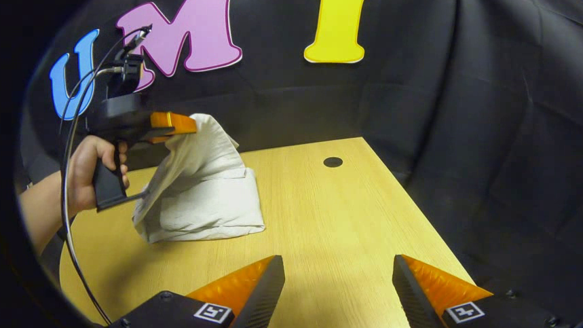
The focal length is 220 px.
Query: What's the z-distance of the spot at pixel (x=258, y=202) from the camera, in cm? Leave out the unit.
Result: 49.7
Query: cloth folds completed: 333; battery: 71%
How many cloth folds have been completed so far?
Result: 333 folds
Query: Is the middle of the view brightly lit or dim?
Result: The middle of the view is brightly lit.
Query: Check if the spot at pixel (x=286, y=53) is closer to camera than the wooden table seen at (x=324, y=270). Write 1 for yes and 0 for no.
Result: 0
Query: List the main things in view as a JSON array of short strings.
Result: ["table", "folded pale cloth", "hand holding a black gripper with orange fingers", "two orange and black gripper fingers in the foreground", "cables", "colourful letters", "black fabric backdrop"]
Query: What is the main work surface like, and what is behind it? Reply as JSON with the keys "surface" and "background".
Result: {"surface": "light wood-coloured table", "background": "black fabric with colourful letters on it"}
